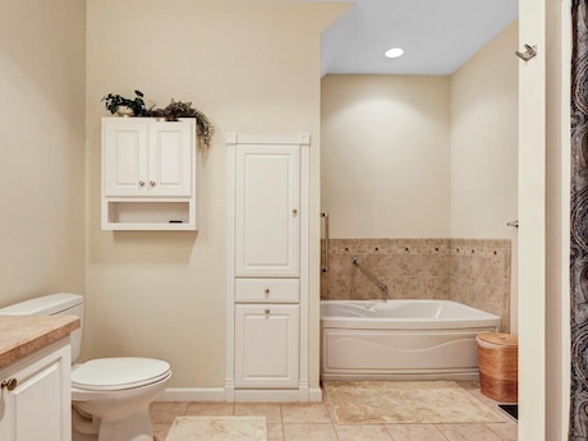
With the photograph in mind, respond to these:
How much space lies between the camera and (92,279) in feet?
9.15

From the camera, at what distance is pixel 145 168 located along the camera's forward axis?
105 inches

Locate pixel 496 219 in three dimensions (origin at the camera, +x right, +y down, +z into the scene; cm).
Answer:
(162, -1, 353)

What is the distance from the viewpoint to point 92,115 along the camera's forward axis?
2825mm

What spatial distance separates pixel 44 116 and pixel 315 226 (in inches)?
68.8

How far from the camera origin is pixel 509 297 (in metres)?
3.37

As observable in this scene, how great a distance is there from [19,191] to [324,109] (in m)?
2.89

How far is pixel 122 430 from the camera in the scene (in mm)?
1993

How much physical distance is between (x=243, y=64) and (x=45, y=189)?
1510 millimetres

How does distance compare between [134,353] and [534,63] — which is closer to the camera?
[534,63]

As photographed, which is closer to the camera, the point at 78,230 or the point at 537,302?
the point at 537,302

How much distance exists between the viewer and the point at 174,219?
2.84 metres

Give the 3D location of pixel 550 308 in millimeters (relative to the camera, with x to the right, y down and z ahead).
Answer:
(749, 261, 1294)

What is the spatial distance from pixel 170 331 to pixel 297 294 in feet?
2.96

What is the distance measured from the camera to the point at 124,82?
2.86m

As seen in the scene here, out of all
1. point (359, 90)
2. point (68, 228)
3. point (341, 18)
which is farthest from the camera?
point (359, 90)

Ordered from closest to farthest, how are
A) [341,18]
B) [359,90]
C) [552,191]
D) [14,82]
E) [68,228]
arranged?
[552,191]
[14,82]
[68,228]
[341,18]
[359,90]

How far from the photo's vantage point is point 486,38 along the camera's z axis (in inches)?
141

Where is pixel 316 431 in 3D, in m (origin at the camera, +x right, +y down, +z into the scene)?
(0.13, 1.23, 2.46)

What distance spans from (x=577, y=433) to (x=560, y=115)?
34.4 inches

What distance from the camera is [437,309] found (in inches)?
159

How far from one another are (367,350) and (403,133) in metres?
2.15

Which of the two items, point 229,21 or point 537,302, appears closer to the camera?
point 537,302
